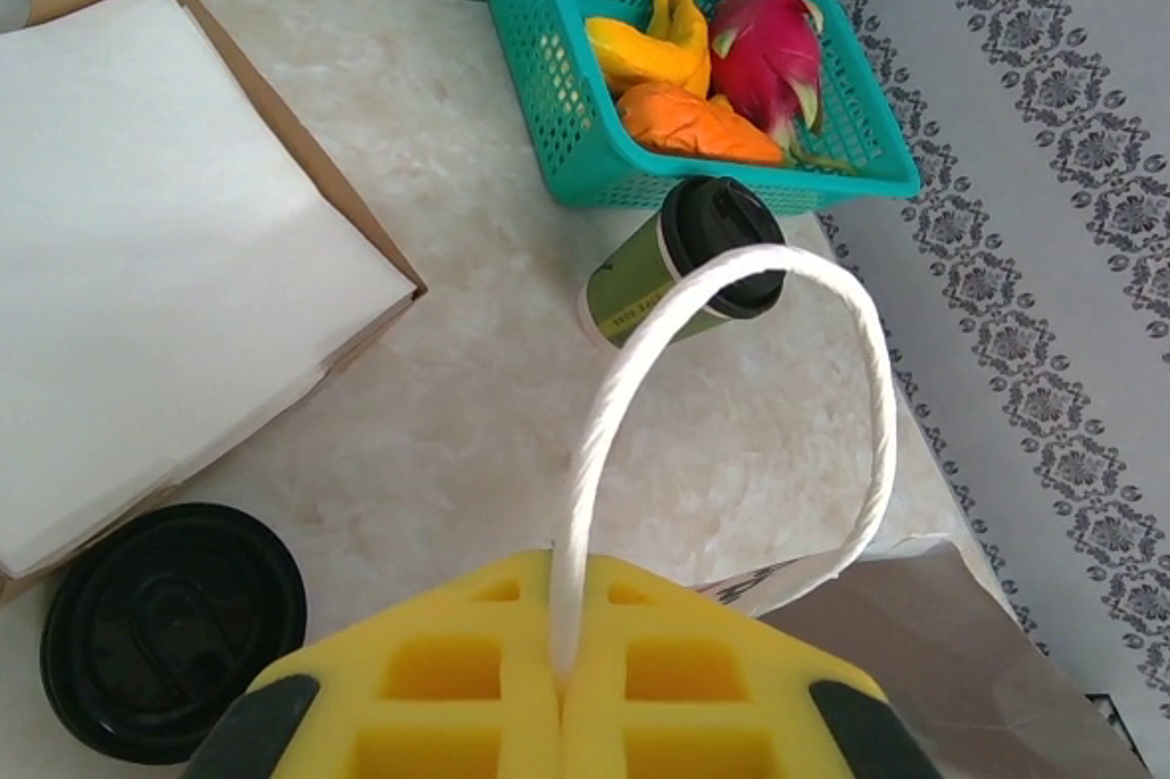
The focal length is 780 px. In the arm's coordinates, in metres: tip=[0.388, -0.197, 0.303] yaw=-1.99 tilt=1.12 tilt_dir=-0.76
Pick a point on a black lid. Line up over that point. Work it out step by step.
Black lid: pixel (185, 601)
Going straight down, the gripper lands at: (147, 718)
Error right in the image ≈ 0.004 m
Error up in the image ≈ 0.041 m
Image right, in the arm's axes = (cos(yaw), sin(yaw)) = (cos(-1.99), sin(-1.99)) = (-0.407, -0.913)
Image up, in the arm's axes = (-sin(yaw), cos(yaw)) = (0.913, -0.407)
Move = error right * image right + error up * image up = 0.004 * (-0.407, -0.913) + 0.041 * (0.913, -0.407) = (0.036, -0.020) m
New position = tip + move = (0.388, -0.197) + (0.036, -0.020) = (0.424, -0.217) m
Length of the move = sqrt(0.036^2 + (-0.020)^2) = 0.041 m
Lined up already (within 0.02 m)? 0.041 >= 0.02, so no
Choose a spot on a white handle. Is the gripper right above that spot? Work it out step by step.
White handle: pixel (568, 615)
Going straight down, the gripper lands at: (147, 718)
Error right in the image ≈ -0.011 m (measured in the arm's xy plane; from this camera angle, the point appears right of the landing spot)
Error up in the image ≈ -0.006 m (measured in the arm's xy plane; from this camera angle, the point appears above the landing spot)
Image right, in the arm's axes = (cos(yaw), sin(yaw)) = (cos(-1.99), sin(-1.99)) = (-0.407, -0.913)
Image up, in the arm's axes = (-sin(yaw), cos(yaw)) = (0.913, -0.407)
Move = error right * image right + error up * image up = -0.011 * (-0.407, -0.913) + (-0.006) * (0.913, -0.407) = (-0.001, 0.012) m
New position = tip + move = (0.388, -0.197) + (-0.001, 0.012) = (0.387, -0.185) m
Length of the move = sqrt((-0.001)^2 + 0.012^2) = 0.012 m
Lined up (within 0.02 m)? 0.012 < 0.02, so yes
